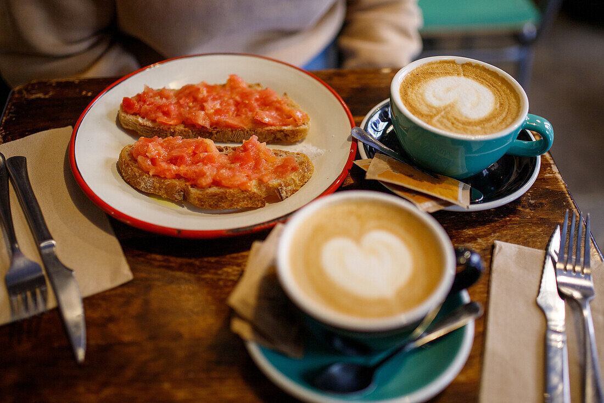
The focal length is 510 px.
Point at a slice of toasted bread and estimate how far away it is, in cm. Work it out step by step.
Pixel: (217, 193)
Edges: (124, 180), (306, 182)
Apparent size = sqrt((306 - 124)^2 + (182 - 180)^2) = 182 px
True size: about 15.9 cm
Distance = focal length * true size / apparent size = 510 * 15.9 / 182 = 44.6 cm
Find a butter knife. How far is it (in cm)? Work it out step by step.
Pixel: (51, 259)
Edges: (13, 158), (82, 361)
Apparent size = sqrt((82 - 13)^2 + (361 - 158)^2) = 214 px
True size: about 15.8 cm
Distance = focal length * true size / apparent size = 510 * 15.8 / 214 = 37.7 cm
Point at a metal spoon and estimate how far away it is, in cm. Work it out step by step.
Pixel: (367, 373)
Edges: (318, 388), (481, 307)
Apparent size = sqrt((481 - 318)^2 + (388 - 307)^2) = 182 px
True size: about 11.4 cm
Distance = focal length * true size / apparent size = 510 * 11.4 / 182 = 31.9 cm
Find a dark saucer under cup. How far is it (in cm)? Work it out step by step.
Pixel: (485, 181)
Edges: (361, 125), (529, 186)
Apparent size = sqrt((529 - 361)^2 + (186 - 125)^2) = 179 px
True size: about 15.8 cm
Distance = focal length * true size / apparent size = 510 * 15.8 / 179 = 45.0 cm
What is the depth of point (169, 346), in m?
0.348
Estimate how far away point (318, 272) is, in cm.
31.8
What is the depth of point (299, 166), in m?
0.468
